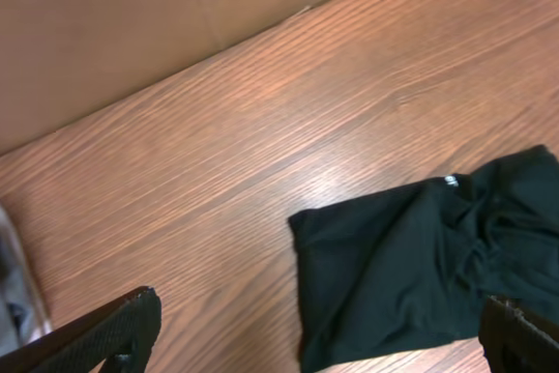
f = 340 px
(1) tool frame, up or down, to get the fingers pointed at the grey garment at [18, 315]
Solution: down
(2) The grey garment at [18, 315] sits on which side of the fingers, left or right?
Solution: left
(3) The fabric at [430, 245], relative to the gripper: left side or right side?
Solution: right
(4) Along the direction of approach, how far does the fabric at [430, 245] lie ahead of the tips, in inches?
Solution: 8.9 inches
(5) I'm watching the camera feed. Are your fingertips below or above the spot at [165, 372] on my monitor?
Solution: above
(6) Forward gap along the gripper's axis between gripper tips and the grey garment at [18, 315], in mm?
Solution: 156 millimeters
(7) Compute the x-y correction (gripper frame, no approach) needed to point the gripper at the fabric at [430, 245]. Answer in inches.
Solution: right: 4.6 inches and down: 5.6 inches
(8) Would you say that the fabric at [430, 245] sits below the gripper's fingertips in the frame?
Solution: no
